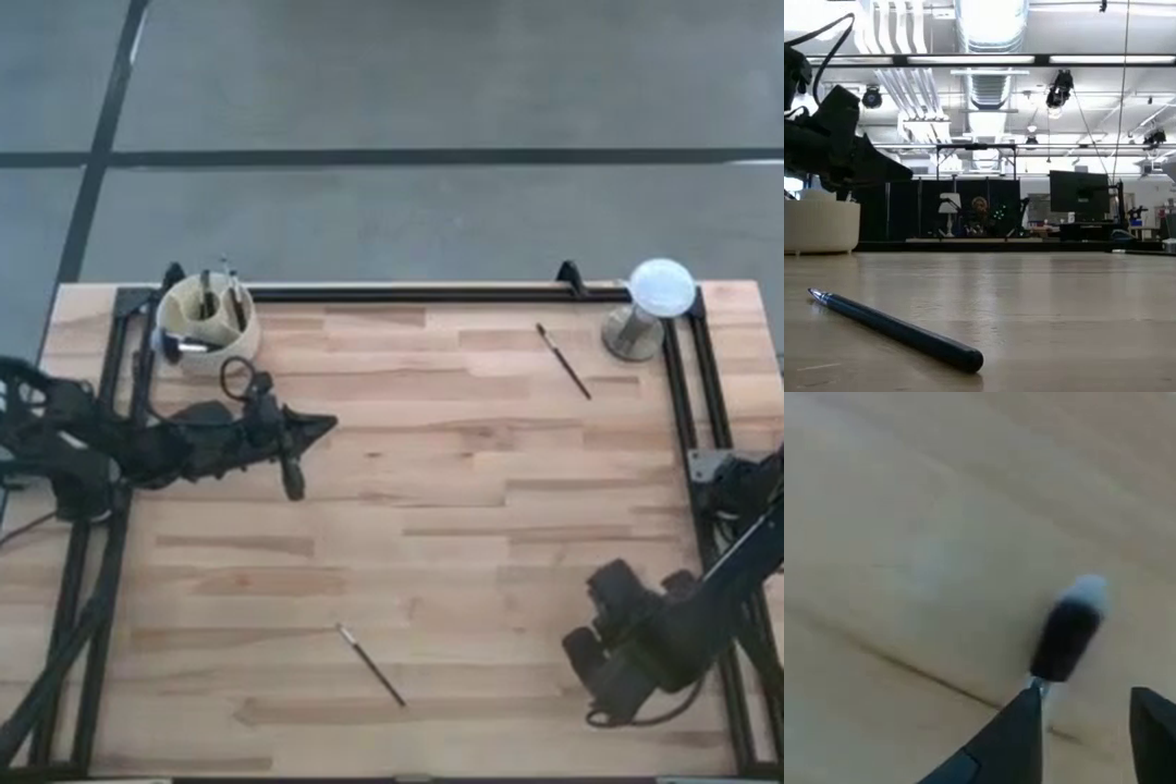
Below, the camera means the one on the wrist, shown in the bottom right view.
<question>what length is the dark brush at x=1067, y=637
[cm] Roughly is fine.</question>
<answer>3 centimeters</answer>
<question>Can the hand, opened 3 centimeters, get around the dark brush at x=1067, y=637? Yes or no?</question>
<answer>yes</answer>
